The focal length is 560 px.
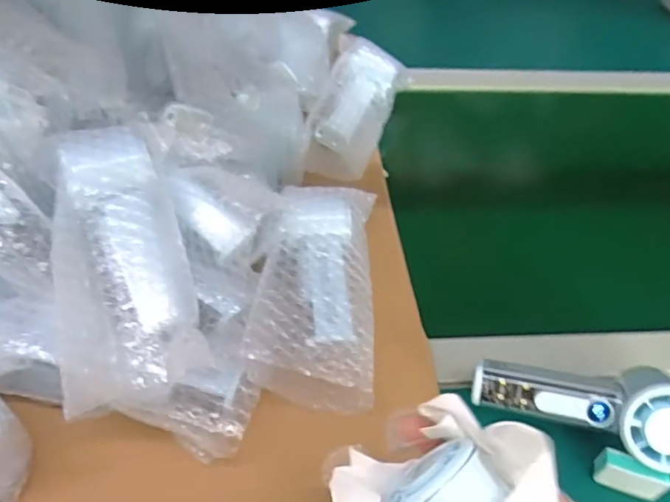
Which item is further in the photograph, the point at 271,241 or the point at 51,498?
the point at 271,241

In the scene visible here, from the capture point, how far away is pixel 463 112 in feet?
4.237

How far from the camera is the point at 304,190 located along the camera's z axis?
19.40 inches

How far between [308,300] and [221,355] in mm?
76

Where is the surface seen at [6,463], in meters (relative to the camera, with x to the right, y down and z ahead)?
(-0.193, 0.125, 0.328)

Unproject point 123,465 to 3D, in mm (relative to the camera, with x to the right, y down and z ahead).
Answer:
(-139, 141, 369)

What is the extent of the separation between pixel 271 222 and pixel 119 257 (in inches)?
5.27

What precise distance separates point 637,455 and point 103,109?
444 mm

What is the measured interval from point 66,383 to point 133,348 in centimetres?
5.4

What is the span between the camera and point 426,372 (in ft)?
1.422

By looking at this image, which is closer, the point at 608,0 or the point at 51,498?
the point at 51,498

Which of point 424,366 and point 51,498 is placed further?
point 424,366

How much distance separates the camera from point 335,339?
1.292 feet

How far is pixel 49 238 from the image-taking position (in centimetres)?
37.4

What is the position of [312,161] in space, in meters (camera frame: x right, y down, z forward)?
(-0.025, -0.098, 0.611)

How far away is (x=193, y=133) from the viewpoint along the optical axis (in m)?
0.431

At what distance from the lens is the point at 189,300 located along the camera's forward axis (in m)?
0.379

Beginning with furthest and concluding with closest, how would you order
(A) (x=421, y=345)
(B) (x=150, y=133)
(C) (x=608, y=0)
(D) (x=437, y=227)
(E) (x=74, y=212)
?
1. (D) (x=437, y=227)
2. (C) (x=608, y=0)
3. (A) (x=421, y=345)
4. (B) (x=150, y=133)
5. (E) (x=74, y=212)

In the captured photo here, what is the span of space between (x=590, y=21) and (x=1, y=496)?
131.6 centimetres

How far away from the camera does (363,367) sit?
389mm

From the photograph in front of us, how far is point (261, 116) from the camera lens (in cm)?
55.7

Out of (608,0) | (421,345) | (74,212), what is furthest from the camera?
(608,0)
